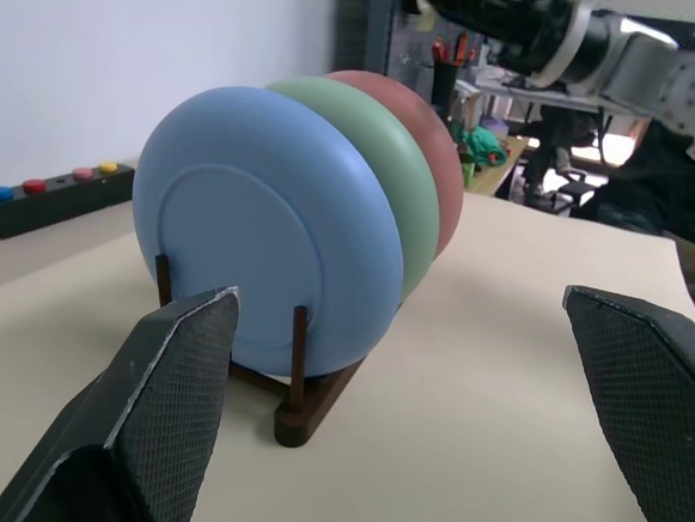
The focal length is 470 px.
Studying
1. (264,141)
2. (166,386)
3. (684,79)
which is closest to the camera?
(166,386)

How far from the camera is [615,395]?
0.266ft

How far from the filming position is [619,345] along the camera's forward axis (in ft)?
0.264

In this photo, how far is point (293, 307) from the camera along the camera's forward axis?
0.268m

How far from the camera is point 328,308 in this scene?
0.258m

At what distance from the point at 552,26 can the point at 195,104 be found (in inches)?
9.69

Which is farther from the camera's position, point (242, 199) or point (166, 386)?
point (242, 199)

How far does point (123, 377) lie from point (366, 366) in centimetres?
29.6

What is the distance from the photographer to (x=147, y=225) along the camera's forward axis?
29.3 centimetres

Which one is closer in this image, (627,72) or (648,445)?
(648,445)

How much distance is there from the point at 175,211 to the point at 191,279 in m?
0.044

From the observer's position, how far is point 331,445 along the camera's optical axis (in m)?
0.282

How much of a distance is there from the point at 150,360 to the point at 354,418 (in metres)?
0.254

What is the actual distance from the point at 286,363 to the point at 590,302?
22.3 cm

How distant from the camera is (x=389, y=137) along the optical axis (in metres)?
0.286

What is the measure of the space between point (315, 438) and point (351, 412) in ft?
0.106

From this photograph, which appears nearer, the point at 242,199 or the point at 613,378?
the point at 613,378

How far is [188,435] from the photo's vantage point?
0.075 m

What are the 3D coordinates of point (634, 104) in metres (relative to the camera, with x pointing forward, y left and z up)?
(0.338, -0.209, 0.114)

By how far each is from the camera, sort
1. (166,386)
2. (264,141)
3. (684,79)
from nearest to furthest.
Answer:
(166,386) → (264,141) → (684,79)

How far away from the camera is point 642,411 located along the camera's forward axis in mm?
73

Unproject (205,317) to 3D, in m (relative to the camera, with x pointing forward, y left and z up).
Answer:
(0.084, 0.025, -0.010)

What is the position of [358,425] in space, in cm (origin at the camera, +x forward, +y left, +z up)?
(29.7, -0.7, -10.4)
